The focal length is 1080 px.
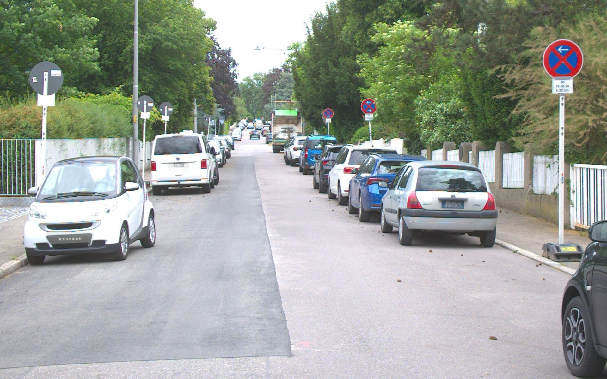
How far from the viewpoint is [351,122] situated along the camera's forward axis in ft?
250

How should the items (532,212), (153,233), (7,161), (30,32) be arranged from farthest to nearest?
(30,32) → (7,161) → (532,212) → (153,233)

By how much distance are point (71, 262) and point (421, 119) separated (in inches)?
966

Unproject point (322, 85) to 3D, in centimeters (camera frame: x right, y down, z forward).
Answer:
(144, -681, 7425)

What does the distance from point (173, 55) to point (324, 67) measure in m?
23.0

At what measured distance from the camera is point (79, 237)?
15.8m

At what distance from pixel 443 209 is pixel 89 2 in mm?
37208

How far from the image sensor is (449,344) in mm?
9111

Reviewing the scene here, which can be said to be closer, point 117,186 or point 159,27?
point 117,186

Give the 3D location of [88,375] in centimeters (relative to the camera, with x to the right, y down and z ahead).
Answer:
(-155, 138, 791)

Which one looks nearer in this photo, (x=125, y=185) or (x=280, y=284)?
(x=280, y=284)

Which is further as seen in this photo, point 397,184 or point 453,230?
point 397,184

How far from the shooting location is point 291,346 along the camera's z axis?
8707 millimetres

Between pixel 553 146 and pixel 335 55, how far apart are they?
56.5 metres

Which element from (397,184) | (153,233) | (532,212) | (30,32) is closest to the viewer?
(153,233)

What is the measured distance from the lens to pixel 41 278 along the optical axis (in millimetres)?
14204

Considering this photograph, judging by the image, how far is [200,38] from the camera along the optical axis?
53880 mm

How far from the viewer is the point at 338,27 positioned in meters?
74.8

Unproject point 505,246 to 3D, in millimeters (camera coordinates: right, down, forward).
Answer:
(3515, 1039, 18650)

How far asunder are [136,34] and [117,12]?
54.8 inches

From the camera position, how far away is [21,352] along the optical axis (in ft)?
29.3

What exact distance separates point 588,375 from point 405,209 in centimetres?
1105

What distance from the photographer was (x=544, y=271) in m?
14.9
